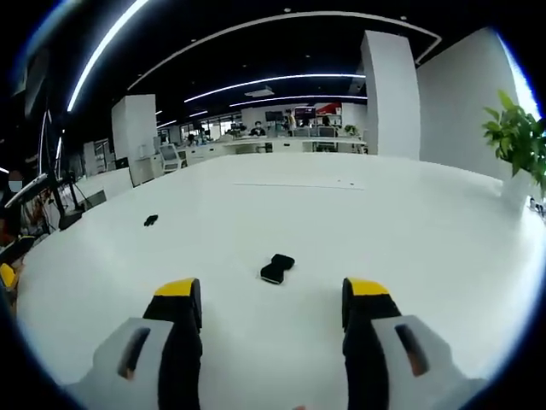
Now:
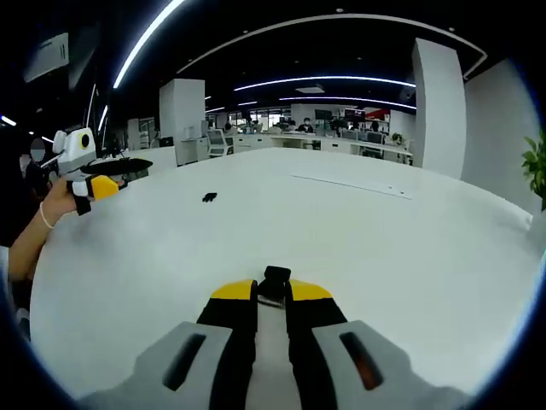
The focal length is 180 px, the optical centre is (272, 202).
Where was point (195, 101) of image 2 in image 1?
[147, 117]
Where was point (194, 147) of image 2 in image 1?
[149, 165]
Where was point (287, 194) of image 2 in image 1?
[230, 205]
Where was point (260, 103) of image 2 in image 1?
[211, 112]
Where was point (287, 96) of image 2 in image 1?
[237, 101]
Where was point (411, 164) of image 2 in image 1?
[367, 152]
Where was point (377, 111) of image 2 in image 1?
[328, 106]
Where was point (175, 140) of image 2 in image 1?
[129, 160]
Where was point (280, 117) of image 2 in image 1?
[231, 124]
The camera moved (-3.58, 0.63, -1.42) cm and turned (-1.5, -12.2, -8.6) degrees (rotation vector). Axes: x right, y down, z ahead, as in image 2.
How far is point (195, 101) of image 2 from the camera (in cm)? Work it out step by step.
Match in image 1: (147, 117)
Lens distortion: too large to triangulate
Depth ≈ 396.9 cm
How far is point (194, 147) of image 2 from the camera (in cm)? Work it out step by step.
Match in image 1: (149, 165)
Lens distortion: too large to triangulate
Depth ≈ 419.9 cm
